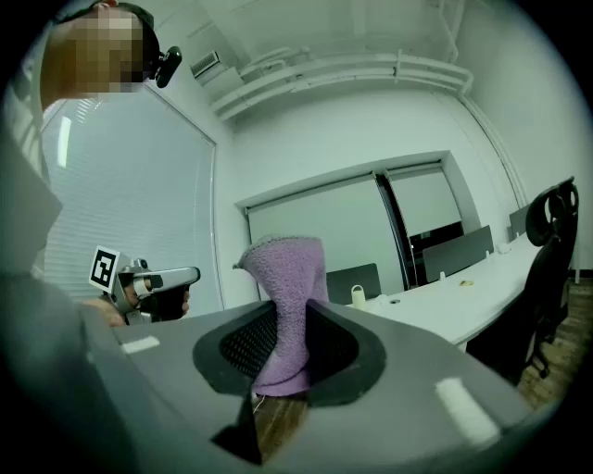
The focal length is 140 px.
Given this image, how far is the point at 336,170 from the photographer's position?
3.516 ft

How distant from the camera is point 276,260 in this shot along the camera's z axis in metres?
0.105

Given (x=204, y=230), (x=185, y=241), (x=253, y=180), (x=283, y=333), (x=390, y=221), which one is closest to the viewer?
(x=283, y=333)

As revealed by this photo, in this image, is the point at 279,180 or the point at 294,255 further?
the point at 279,180

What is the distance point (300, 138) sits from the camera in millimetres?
1206

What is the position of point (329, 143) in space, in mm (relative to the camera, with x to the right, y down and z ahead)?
(315, -807, 1115)

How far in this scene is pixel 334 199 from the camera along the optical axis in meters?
1.191

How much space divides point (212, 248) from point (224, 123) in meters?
1.505

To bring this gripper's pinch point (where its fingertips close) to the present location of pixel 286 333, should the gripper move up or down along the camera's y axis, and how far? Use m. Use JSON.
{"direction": "down", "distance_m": 0.026}

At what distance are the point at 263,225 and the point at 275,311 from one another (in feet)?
4.192

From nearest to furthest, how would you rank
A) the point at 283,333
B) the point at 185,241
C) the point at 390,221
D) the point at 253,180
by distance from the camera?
the point at 283,333, the point at 185,241, the point at 390,221, the point at 253,180

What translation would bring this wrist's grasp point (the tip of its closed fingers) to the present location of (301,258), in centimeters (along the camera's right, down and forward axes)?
(1.3, -3.3, 0.3)

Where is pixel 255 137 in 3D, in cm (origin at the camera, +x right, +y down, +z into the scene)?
(-44.1, -108.6, 136.9)

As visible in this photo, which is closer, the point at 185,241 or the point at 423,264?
the point at 185,241

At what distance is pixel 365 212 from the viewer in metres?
1.106

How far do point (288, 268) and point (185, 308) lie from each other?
248 mm

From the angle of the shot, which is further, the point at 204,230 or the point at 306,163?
the point at 306,163

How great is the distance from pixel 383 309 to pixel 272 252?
87.4 centimetres

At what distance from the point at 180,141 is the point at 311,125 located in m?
1.198

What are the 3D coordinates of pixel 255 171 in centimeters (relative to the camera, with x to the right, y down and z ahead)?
(-38.3, -60.6, 127.9)

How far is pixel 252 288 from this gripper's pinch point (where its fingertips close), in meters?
1.281

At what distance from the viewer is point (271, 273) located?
10.3 centimetres

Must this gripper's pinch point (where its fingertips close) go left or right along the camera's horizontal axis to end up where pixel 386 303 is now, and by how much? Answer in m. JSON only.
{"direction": "right", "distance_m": 0.582}

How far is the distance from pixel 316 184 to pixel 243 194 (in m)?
0.694

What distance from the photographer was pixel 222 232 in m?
1.082

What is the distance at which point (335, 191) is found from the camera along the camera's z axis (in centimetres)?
119.6

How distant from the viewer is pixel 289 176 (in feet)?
3.830
